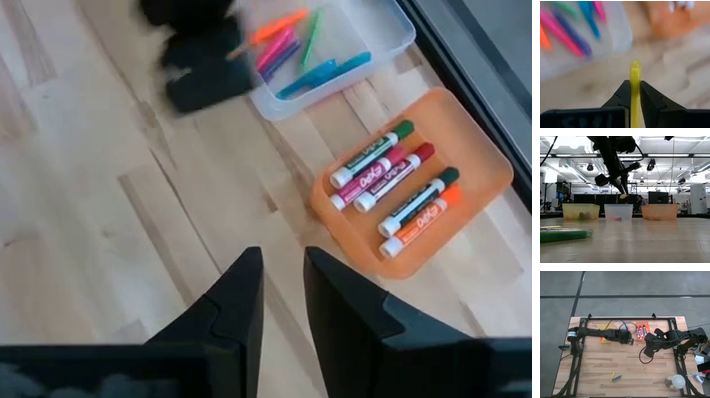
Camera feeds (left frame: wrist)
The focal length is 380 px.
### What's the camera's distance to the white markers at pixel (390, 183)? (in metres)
It's roughly 0.408 m from the lens.

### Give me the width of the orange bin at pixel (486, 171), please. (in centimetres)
Best guess: 19.3 cm.

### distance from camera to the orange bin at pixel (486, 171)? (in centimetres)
40.4 cm.

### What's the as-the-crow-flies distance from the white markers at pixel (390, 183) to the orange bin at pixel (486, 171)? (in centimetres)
They're about 10.5 cm apart.

